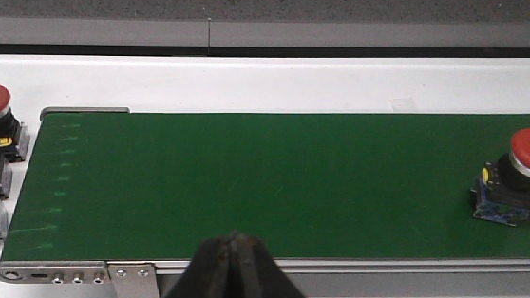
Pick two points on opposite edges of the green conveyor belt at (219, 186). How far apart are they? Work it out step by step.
True size: about 36.0 cm
Opposite edges: (23, 186), (469, 186)
Size in pixels = 469 - 23 = 446 px
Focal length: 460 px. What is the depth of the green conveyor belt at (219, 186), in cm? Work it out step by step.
Depth = focal length * true size / size in pixels = 460 * 36.0 / 446 = 37.1 cm
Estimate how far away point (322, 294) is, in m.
0.397
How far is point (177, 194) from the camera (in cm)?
37.2
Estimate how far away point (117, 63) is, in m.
0.565
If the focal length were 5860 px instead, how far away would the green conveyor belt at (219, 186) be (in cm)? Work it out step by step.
Depth = focal length * true size / size in pixels = 5860 * 36.0 / 446 = 473.0 cm
